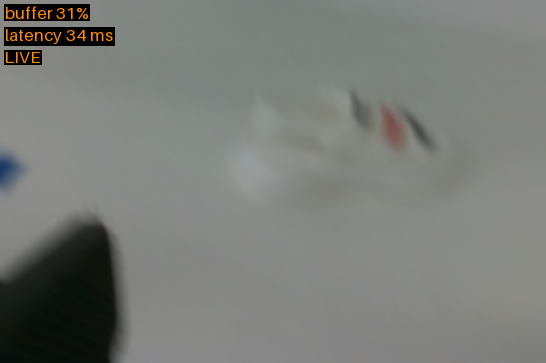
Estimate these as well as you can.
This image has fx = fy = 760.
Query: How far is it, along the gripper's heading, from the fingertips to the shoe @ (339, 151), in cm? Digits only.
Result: 27.7
